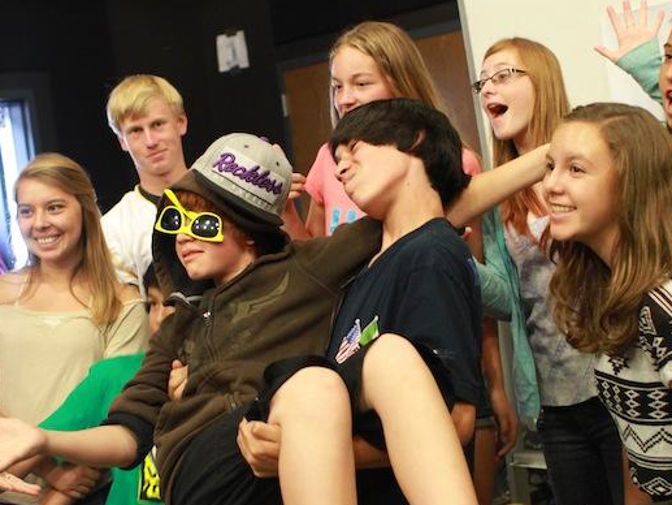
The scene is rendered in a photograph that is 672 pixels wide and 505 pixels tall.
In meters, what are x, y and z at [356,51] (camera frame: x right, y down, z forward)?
(0.05, -0.49, 2.76)

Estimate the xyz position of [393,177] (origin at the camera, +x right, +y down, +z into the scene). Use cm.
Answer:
(11, -14, 211)

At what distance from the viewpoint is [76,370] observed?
283 cm

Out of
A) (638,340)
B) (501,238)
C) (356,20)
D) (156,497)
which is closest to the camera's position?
(638,340)

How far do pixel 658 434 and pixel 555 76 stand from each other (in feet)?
4.00

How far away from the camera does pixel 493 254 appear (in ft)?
9.32

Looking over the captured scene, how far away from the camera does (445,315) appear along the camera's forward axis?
6.24 ft

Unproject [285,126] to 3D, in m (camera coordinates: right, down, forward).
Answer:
(-0.30, -0.74, 6.64)

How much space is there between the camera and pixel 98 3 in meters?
6.81

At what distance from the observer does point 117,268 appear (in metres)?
3.37

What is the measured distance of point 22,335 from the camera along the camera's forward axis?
284 centimetres

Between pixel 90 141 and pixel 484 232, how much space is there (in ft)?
14.0

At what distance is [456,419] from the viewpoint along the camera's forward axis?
1874 mm

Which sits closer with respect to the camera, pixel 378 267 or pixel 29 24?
pixel 378 267

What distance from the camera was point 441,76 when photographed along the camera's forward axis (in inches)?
224

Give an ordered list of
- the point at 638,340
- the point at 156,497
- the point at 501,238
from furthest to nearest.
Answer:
the point at 501,238 → the point at 156,497 → the point at 638,340

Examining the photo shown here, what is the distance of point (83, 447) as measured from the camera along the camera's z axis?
2266 mm

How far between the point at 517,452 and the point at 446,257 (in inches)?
75.4

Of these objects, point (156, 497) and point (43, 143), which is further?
point (43, 143)

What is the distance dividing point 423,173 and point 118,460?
876 mm

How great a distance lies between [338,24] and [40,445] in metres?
4.35

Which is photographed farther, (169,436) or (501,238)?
(501,238)

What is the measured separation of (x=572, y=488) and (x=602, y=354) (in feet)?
2.33
